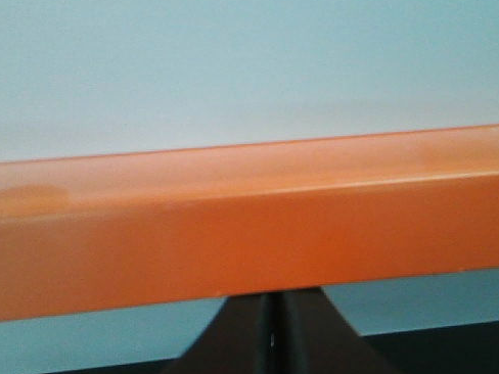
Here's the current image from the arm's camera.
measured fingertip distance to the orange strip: 2.0 in
